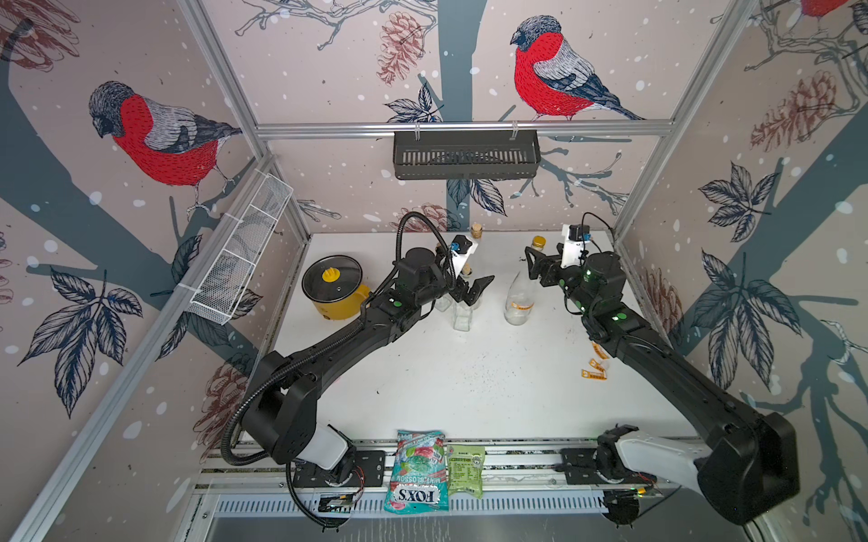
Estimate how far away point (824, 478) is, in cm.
58.3
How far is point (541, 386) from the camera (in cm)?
87.5
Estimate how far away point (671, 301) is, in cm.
97.2
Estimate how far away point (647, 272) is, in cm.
109.8
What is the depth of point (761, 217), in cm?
66.2
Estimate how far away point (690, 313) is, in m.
0.893
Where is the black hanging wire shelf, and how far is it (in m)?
(415, 158), 0.949 m
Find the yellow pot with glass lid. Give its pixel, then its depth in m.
(334, 286), 0.924 m
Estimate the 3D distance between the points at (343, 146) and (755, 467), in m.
1.101
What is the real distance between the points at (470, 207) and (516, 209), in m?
0.170
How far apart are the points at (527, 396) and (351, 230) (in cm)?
85.1
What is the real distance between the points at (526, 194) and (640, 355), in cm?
74.1
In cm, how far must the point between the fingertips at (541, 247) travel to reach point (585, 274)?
19.3
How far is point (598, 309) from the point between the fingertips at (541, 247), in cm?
22.5
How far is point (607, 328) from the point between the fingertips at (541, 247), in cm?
26.3
